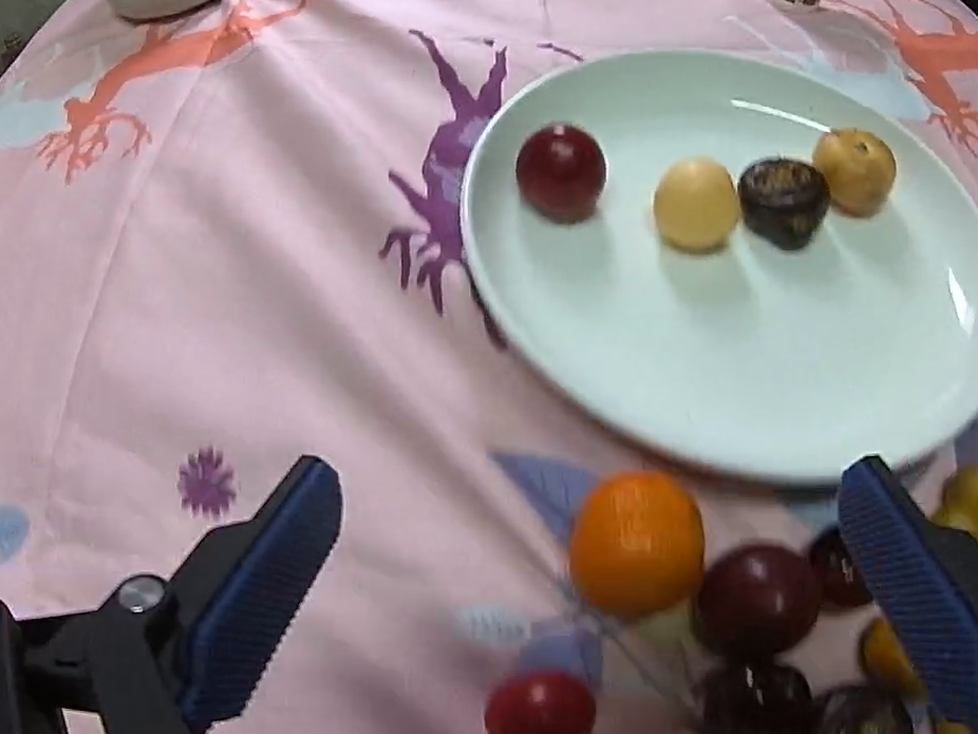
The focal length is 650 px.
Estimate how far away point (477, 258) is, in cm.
23.9
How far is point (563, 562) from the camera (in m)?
0.20
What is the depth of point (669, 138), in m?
0.34
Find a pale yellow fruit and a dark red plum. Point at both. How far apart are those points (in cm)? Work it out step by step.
Pale yellow fruit: pixel (695, 203), depth ≈ 27.3 cm
Dark red plum: pixel (561, 173), depth ≈ 27.3 cm
Offset in the image plane ≈ 5.8 cm
Depth offset = 27.3 - 27.3 = 0.0 cm
Total distance = √(offset in the image plane² + depth offset²) = √(5.8² + 0.0²) = 5.8 cm
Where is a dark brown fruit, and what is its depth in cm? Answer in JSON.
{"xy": [783, 200], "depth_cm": 28.8}
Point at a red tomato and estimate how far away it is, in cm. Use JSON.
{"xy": [540, 711], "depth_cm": 14.9}
